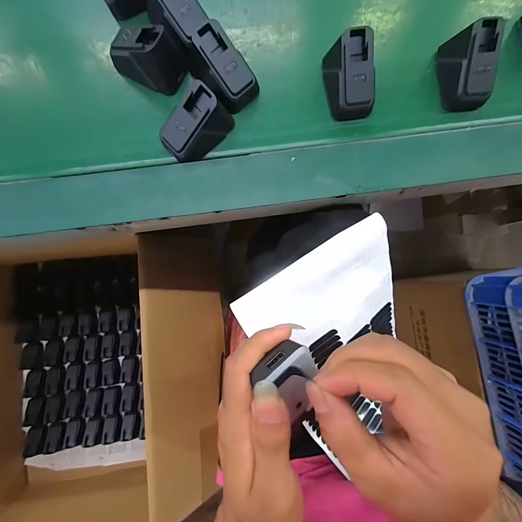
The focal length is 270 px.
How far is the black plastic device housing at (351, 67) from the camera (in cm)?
25.6
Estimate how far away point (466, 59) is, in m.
0.240
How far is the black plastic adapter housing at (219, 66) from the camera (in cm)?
25.2
